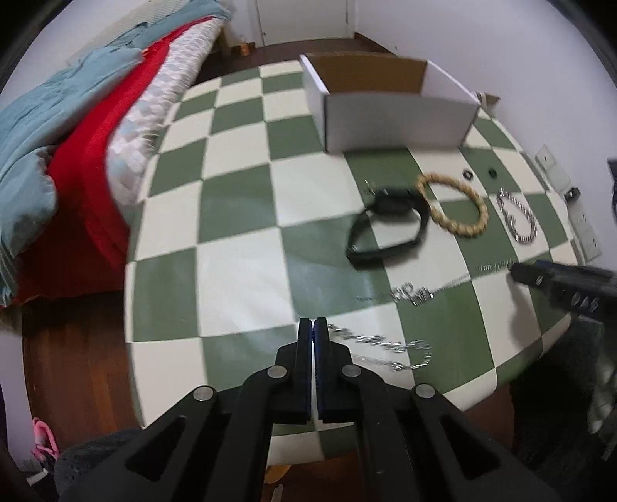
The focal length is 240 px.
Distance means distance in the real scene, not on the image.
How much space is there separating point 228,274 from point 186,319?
51 millimetres

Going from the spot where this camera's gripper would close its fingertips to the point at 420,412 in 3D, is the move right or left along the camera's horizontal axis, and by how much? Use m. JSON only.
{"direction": "right", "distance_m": 0.033}

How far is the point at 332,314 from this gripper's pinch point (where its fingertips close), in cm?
3.5

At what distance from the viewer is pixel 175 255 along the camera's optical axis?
18.5 centimetres

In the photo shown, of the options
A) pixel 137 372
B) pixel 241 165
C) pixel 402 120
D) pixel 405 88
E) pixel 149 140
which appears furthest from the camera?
pixel 149 140

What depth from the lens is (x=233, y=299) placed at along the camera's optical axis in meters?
0.169

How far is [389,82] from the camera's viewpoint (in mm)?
239

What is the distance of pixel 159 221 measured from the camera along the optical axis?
0.201m

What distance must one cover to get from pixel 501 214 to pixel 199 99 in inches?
18.09

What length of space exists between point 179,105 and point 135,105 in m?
0.122

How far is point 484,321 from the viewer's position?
0.494 feet

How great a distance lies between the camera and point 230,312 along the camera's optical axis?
0.542 ft

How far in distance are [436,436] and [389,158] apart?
0.234 meters

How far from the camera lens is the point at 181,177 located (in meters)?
0.222

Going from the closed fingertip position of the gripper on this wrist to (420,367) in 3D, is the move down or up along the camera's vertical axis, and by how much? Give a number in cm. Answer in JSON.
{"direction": "down", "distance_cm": 4.0}

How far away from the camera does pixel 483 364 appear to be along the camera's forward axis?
0.452 feet

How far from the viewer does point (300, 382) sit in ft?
0.243

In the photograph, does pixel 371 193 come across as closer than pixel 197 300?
No

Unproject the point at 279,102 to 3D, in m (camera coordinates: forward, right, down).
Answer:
(0.265, -0.042, -0.215)

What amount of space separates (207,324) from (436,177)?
0.242 meters

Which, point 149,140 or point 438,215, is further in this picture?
point 149,140

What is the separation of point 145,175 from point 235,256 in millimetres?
189

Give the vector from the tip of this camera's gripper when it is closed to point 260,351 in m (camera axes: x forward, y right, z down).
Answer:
(0.024, -0.035, 0.027)

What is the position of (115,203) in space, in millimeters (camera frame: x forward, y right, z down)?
(265, -302, -91)

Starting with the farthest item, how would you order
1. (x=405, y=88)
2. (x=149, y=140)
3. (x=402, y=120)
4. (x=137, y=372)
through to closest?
(x=149, y=140), (x=405, y=88), (x=402, y=120), (x=137, y=372)

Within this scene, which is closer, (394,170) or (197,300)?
(197,300)

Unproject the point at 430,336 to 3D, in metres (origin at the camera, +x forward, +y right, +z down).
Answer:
(0.151, 0.087, 0.054)
